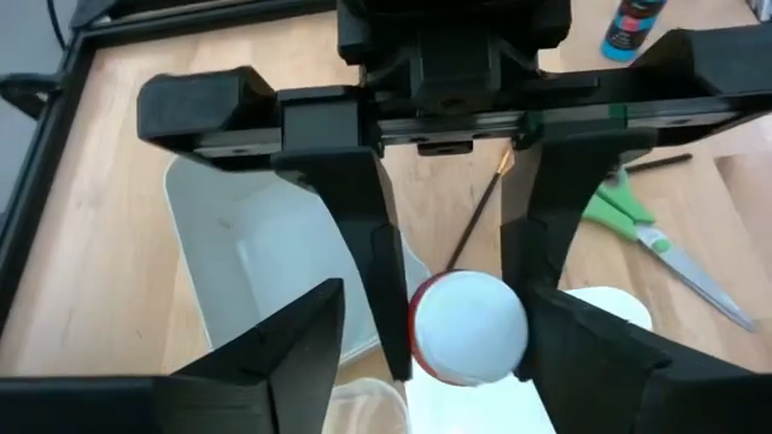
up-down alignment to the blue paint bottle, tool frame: up by 10 centimeters
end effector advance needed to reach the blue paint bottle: 28 centimeters
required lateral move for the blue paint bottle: right
